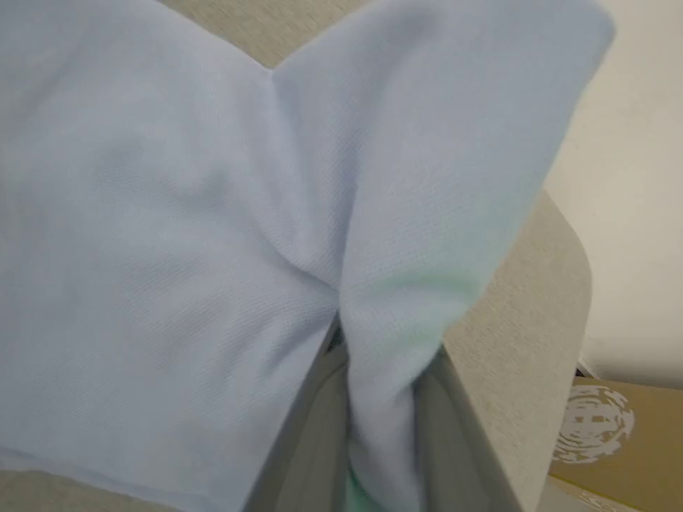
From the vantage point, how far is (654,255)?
18.83 inches

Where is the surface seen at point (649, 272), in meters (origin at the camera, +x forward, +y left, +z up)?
(0.504, -0.492, -0.026)

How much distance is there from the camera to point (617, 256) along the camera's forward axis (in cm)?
52.1

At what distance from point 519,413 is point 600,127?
1.174ft

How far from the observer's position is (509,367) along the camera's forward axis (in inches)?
11.33

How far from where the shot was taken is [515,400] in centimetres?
28.8

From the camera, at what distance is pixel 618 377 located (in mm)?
759

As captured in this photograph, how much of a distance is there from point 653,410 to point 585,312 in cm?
46.4

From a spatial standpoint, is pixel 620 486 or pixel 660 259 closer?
pixel 660 259

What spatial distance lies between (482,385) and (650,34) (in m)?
0.38

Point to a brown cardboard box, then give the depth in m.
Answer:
[676,441], 0.545 m

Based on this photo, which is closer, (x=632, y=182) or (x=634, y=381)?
(x=632, y=182)

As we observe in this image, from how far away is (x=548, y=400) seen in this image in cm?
31.3

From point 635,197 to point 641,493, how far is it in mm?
521

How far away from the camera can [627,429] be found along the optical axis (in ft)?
2.04

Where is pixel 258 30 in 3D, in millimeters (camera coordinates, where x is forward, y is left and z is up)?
(225, 52, 142)

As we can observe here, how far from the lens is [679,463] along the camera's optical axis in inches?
20.59

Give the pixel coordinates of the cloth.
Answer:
(143, 249)
